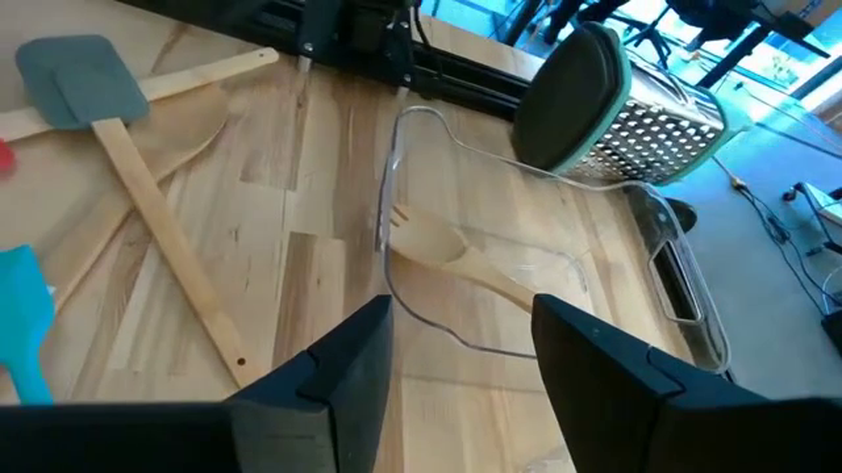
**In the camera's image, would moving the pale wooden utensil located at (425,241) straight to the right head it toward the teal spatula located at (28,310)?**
no

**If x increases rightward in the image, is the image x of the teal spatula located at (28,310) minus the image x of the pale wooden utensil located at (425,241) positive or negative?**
negative

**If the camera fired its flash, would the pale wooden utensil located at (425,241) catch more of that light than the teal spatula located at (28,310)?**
no

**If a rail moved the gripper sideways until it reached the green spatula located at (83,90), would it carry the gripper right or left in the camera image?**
left

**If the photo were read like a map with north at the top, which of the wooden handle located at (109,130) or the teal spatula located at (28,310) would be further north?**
the wooden handle

